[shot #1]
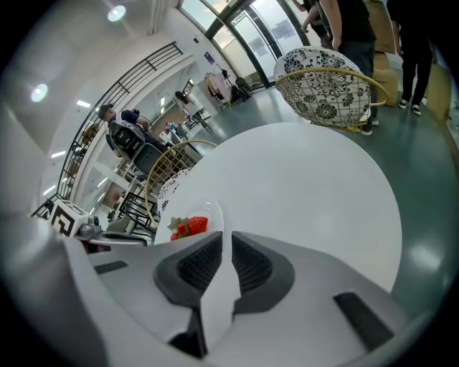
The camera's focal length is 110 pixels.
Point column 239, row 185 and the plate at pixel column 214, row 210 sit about 0.063 meters from each other.
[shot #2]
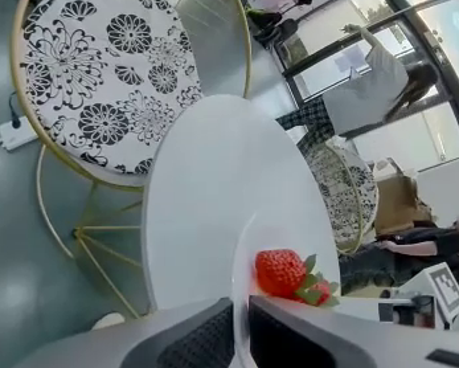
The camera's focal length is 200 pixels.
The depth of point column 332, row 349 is 0.049 meters.
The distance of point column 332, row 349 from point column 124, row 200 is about 0.840 meters.
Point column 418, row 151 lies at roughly 2.358 meters from the camera.
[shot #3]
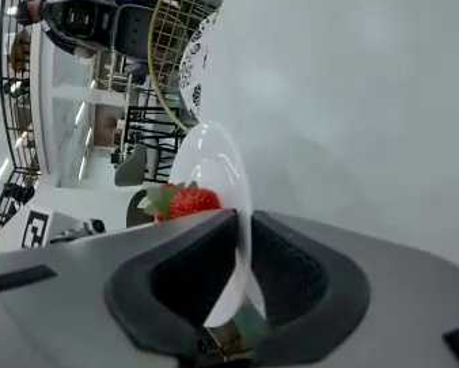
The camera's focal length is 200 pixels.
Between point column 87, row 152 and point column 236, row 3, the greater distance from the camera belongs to point column 87, row 152.
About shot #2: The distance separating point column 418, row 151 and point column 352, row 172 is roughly 3.049 meters.
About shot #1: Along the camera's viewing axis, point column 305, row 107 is 0.366 meters out.
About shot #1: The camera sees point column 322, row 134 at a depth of 0.145 meters.
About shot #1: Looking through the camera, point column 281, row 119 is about 1.540 meters away.
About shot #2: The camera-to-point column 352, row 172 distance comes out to 0.650 meters.
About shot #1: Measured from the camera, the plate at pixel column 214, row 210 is 0.195 meters away.
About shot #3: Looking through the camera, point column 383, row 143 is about 0.079 meters away.
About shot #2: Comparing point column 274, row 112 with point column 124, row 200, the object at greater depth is point column 274, row 112.
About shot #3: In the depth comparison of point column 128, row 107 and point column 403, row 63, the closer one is point column 403, row 63.
